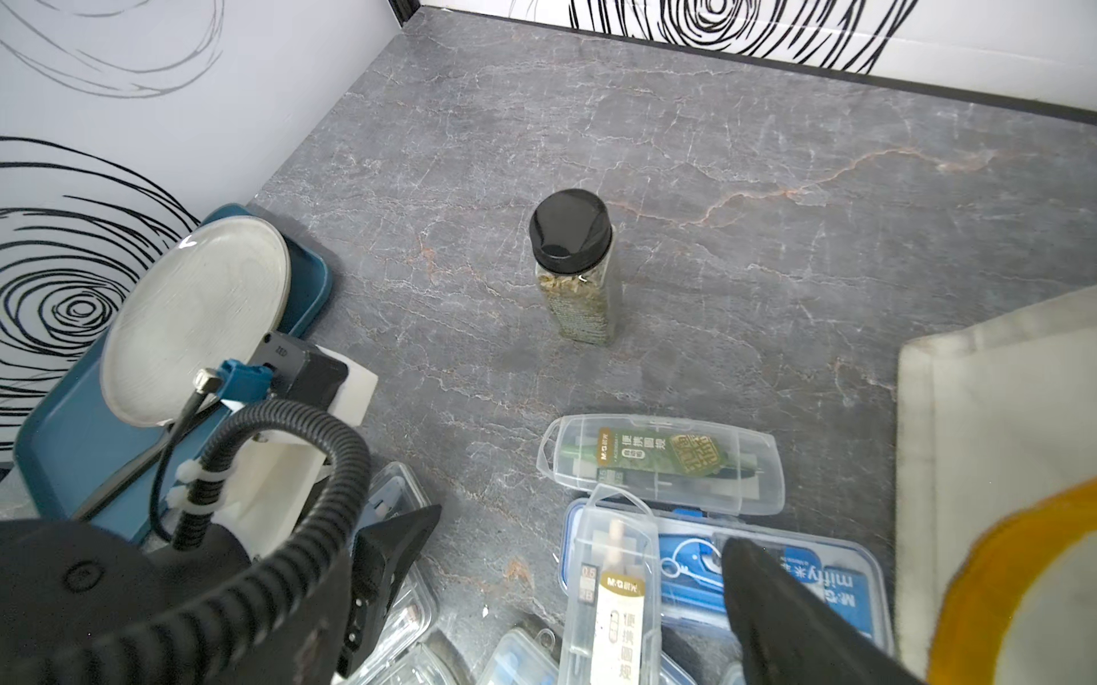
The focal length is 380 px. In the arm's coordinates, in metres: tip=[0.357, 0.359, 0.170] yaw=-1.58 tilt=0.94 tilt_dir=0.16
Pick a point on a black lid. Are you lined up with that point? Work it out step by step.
Black lid: at (569, 222)
Spot straight below the gripper: (592, 551)
Error right in the picture ≈ 0.005 m, after correcting for the viewing angle (in raw pixels, the point is left of the landing spot)
Error up in the picture ≈ 0.140 m
Picture right, in the arm's axes = (cos(yaw), sin(yaw)) = (cos(-1.58), sin(-1.58)) = (-0.009, -1.000)
Picture up, in the arm's axes = (-sin(yaw), cos(yaw)) = (1.000, -0.009)
Move = error right * picture right + error up * picture up = 0.005 * (-0.009, -1.000) + 0.140 * (1.000, -0.009) = (0.140, -0.006) m
Goal = tip + move = (0.357, 0.359) + (0.140, -0.006) = (0.497, 0.353) m
Distance to move = sqrt(0.140^2 + (-0.006)^2) = 0.140 m
Lined up (within 0.02 m)? 0.140 >= 0.02, so no
